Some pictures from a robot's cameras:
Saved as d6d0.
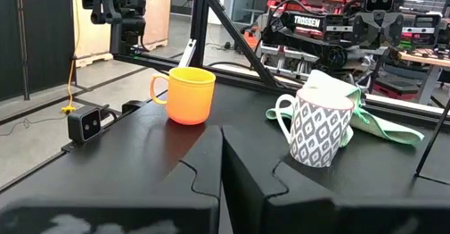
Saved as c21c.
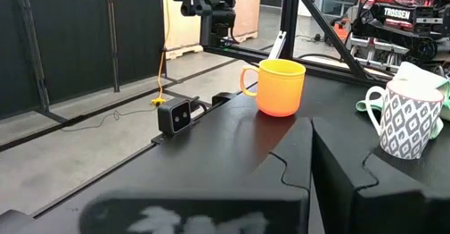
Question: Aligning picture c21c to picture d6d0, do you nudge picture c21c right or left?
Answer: left

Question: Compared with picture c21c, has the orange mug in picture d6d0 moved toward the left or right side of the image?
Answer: left

